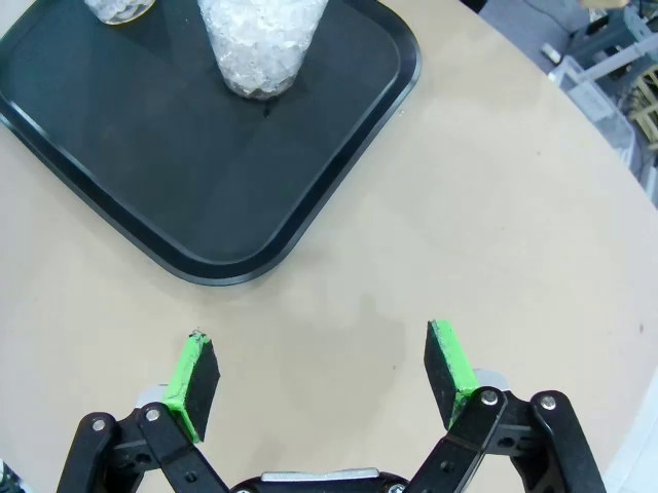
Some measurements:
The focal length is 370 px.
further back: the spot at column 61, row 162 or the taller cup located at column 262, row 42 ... The spot at column 61, row 162
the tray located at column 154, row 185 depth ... 23.7 cm
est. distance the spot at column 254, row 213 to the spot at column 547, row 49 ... 162.9 cm
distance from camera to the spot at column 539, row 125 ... 29.9 cm
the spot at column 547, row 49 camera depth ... 122.8 cm
